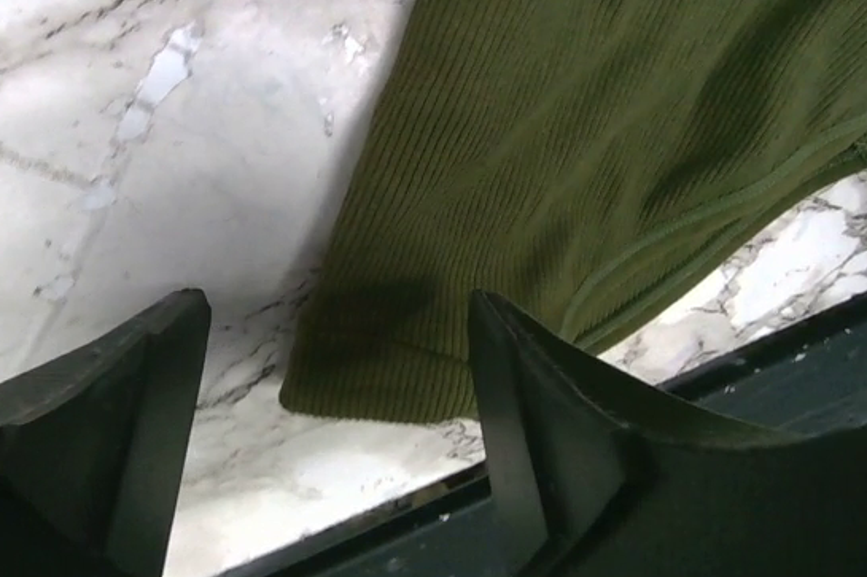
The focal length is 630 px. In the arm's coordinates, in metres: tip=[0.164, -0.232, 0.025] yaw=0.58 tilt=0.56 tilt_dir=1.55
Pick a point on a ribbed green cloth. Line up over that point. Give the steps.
Ribbed green cloth: at (630, 75)
Spot straight below the gripper: (323, 284)
Error right in the picture ≈ 0.082 m
Error up in the picture ≈ 0.048 m
Picture right, in the arm's axes = (cos(yaw), sin(yaw)) = (cos(0.58), sin(0.58)) = (0.836, 0.548)
Picture up, in the arm's axes = (-sin(yaw), cos(yaw)) = (-0.548, 0.836)
Move = error right × picture right + error up × picture up = 0.082 × (0.836, 0.548) + 0.048 × (-0.548, 0.836) = (0.042, 0.085) m
Target = tip + move = (0.164, -0.232) + (0.042, 0.085) = (0.206, -0.147) m
Distance to move = √(0.042² + 0.085²) = 0.095 m
Lined up before moving (within 0.02 m)? 0.095 ≥ 0.02, so no
